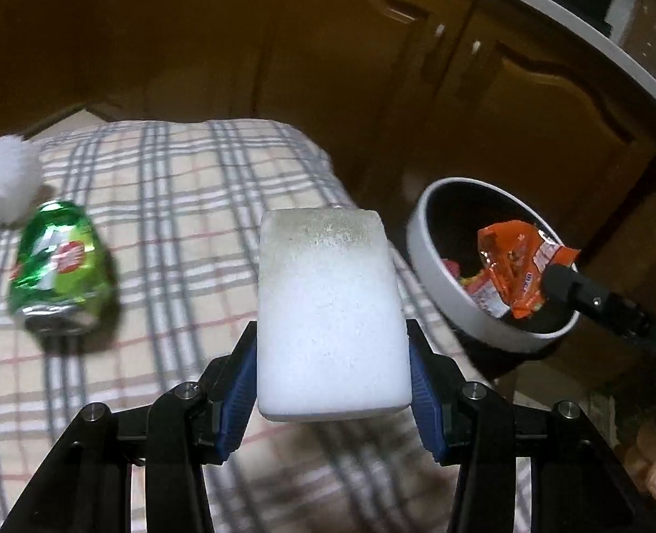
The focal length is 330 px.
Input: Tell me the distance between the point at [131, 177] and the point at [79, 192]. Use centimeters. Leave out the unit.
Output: 5.1
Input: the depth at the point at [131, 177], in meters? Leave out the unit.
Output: 0.255
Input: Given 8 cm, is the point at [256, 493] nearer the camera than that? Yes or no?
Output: No
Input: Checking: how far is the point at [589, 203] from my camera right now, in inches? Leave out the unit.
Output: 20.9
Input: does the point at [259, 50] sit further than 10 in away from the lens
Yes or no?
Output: Yes
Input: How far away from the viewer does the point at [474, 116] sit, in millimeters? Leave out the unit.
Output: 543
